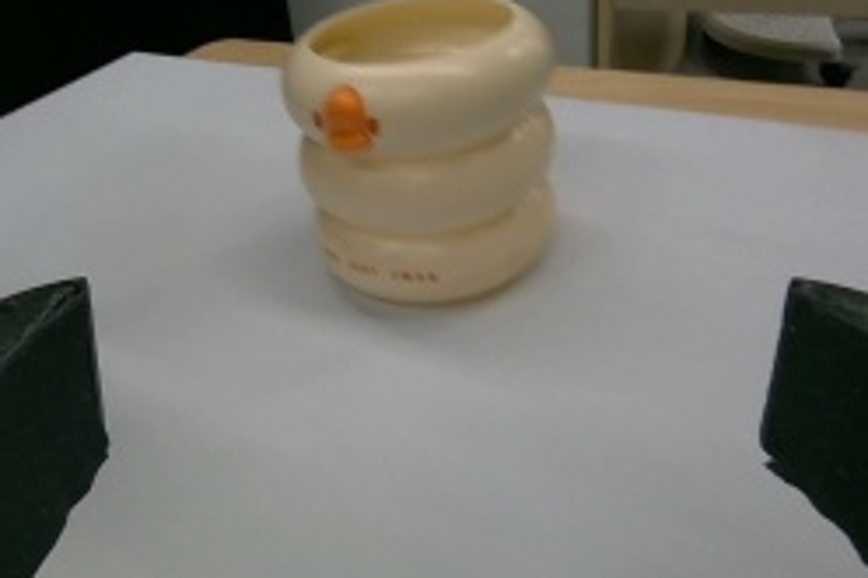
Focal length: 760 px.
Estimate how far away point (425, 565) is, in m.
0.211
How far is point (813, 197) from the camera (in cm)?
32.7
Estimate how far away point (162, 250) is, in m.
0.375
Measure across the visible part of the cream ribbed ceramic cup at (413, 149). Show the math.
Physical span ≈ 9.5 cm
Endpoints: (301, 154), (549, 144)
Apparent span = √((549 - 301)² + (154 - 144)²) = 248 px
